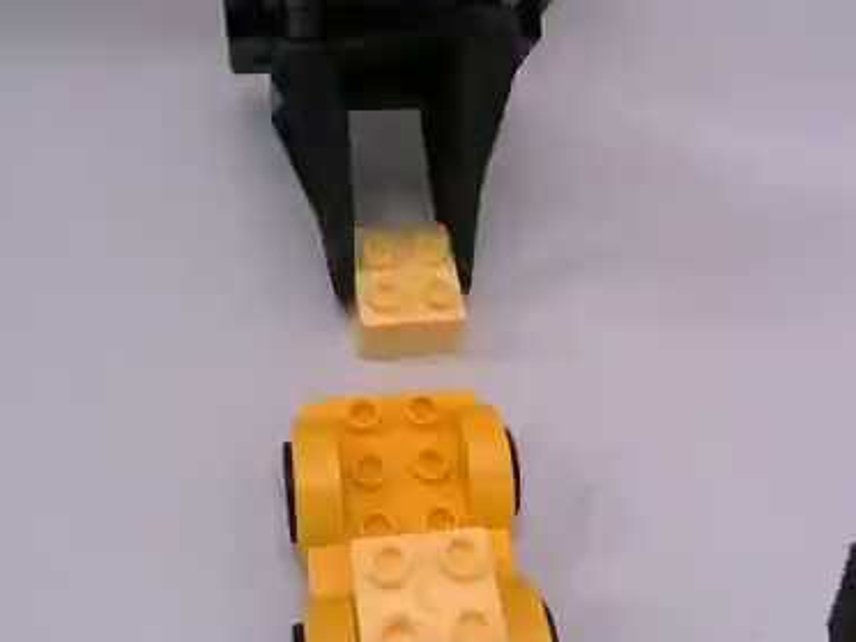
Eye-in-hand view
(1) would 100 mm of forward travel leave the gripper short of the block at pixel x=408, y=286
Yes or no?
Solution: yes
